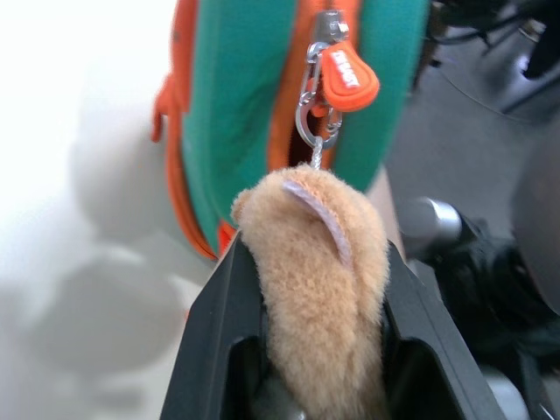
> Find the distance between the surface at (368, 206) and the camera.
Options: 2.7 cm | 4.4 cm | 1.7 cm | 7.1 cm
7.1 cm
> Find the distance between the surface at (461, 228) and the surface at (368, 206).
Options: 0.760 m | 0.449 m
0.449 m
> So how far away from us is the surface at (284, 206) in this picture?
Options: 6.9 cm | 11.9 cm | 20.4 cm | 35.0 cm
6.9 cm
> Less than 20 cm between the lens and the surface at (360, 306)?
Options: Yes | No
Yes
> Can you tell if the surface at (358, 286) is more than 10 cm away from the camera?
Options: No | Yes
No
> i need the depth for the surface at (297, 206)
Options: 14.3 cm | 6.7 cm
6.7 cm
